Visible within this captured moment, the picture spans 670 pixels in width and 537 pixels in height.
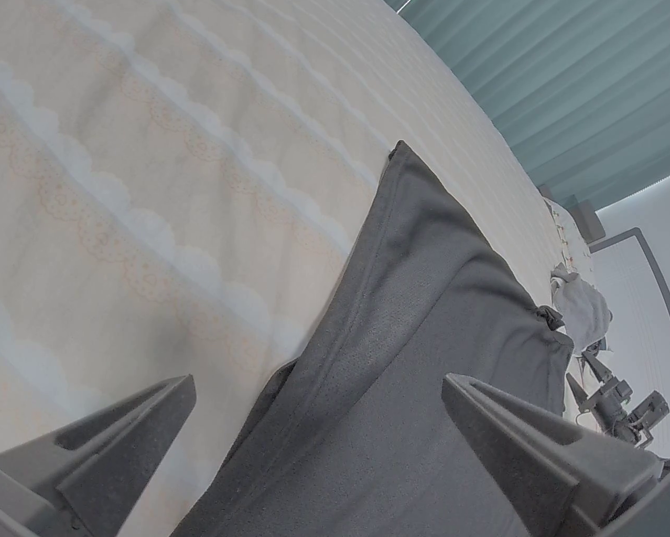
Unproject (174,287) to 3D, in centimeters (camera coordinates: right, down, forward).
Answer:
(-7.3, 1.0, 11.2)

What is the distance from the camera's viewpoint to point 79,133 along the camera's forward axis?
3.67 inches

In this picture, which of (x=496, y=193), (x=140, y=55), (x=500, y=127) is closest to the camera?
(x=140, y=55)

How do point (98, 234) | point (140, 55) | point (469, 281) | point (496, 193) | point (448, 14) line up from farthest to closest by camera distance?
point (448, 14), point (496, 193), point (469, 281), point (140, 55), point (98, 234)

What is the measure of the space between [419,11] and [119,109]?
1.63m

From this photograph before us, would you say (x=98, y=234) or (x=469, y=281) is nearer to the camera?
(x=98, y=234)

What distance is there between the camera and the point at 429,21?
103.9 centimetres

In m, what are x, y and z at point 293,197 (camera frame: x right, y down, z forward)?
(-0.027, -0.046, 0.171)

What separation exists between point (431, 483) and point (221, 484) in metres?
0.16

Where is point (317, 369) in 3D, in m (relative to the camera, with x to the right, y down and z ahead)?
(-0.008, 0.051, 0.134)

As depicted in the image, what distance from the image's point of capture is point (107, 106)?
104 millimetres

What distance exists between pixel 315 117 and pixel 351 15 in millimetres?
446

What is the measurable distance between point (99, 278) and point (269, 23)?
307 mm

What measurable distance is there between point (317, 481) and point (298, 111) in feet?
0.83

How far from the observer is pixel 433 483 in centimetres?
16.9

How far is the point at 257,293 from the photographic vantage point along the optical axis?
0.447 feet

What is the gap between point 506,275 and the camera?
0.34 meters

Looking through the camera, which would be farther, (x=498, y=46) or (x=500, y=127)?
(x=500, y=127)

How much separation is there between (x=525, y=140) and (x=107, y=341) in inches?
75.22

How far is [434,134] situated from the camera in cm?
39.9

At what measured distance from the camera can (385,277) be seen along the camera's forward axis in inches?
7.47

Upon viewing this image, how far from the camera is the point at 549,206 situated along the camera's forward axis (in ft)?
4.07

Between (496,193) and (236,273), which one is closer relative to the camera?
(236,273)
